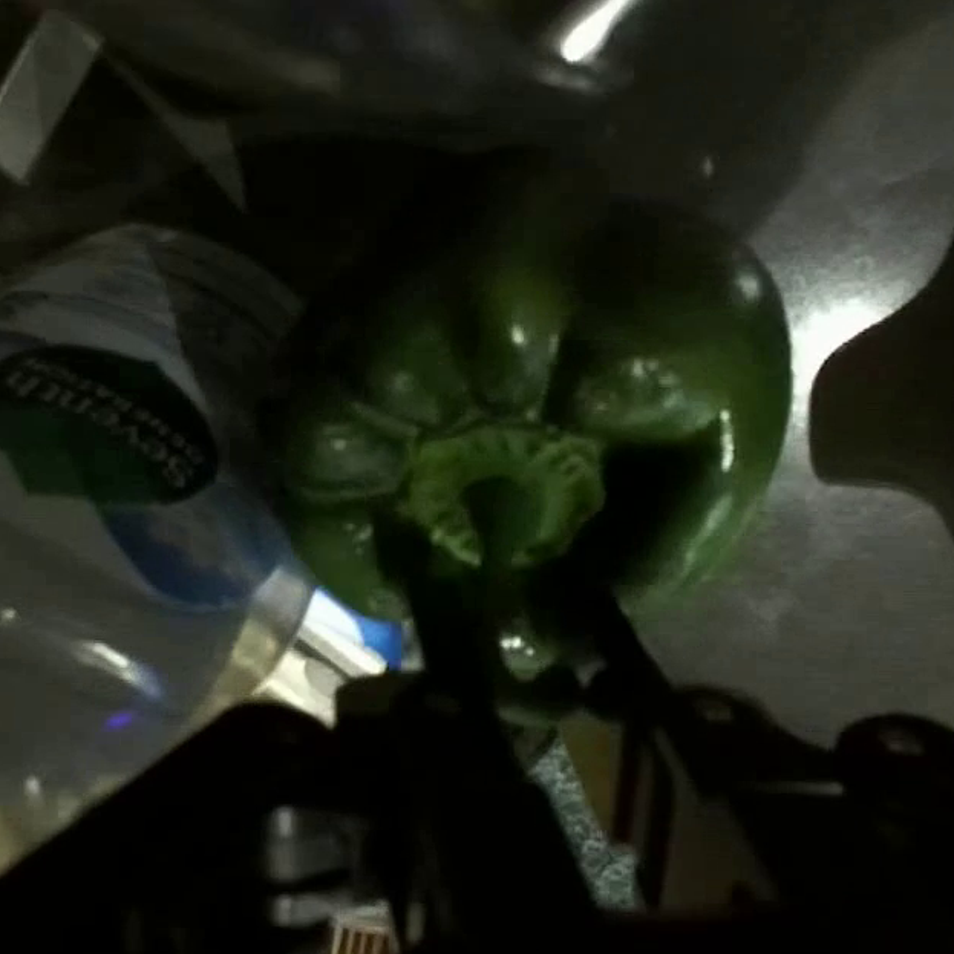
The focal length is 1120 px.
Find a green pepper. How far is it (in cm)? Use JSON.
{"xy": [536, 420], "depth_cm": 16.4}
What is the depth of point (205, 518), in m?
0.182
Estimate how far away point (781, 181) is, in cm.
23.7
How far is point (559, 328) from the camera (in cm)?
15.8
